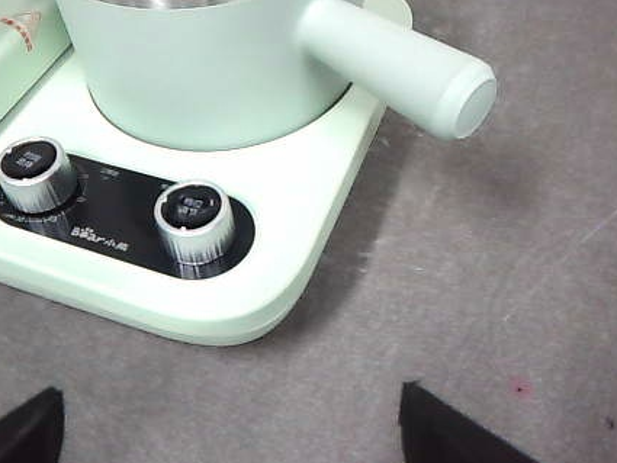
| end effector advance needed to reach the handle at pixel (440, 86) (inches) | 5.6 |
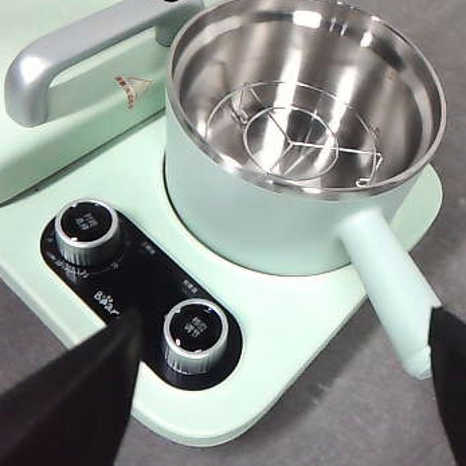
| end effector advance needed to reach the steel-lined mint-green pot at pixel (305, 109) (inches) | 11.1 |
